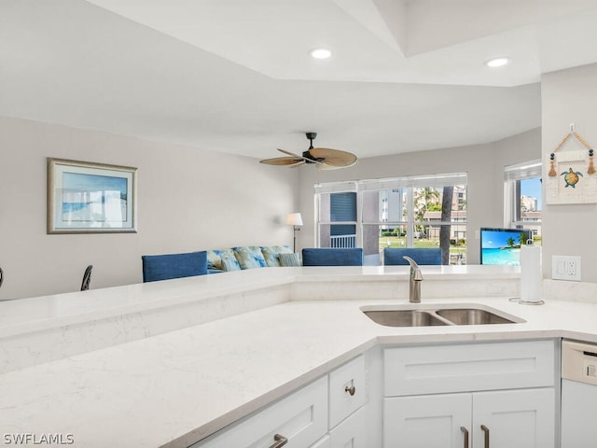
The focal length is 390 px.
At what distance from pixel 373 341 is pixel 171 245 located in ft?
14.3

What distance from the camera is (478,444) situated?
1394mm

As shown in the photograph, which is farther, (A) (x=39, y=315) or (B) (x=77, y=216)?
(B) (x=77, y=216)

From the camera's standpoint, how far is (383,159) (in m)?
6.23

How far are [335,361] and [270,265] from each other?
4.86 meters

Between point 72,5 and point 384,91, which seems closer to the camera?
point 72,5

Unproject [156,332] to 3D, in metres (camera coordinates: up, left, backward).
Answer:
(-0.38, 0.50, -1.37)

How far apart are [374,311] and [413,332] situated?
49 centimetres

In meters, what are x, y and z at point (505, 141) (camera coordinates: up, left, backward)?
(1.05, -2.63, -4.96)

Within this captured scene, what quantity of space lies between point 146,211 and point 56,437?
4524 mm

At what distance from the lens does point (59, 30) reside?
210 cm

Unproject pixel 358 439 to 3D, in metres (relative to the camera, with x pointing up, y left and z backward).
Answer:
(-0.70, -0.20, -1.27)

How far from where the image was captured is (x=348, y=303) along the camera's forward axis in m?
1.90

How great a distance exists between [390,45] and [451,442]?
1641 mm

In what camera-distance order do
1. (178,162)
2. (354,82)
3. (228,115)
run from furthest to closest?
(178,162)
(228,115)
(354,82)

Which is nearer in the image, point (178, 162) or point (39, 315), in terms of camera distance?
point (39, 315)

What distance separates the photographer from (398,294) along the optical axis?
2.04 meters

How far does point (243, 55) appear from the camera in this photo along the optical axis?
1914mm

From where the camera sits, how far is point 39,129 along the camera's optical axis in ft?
13.2

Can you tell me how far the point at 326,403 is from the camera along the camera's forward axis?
3.72 feet

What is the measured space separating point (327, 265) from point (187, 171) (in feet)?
9.54

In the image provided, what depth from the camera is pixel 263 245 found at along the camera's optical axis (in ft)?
21.5

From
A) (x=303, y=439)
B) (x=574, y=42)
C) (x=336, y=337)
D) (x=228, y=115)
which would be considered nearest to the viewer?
(x=303, y=439)
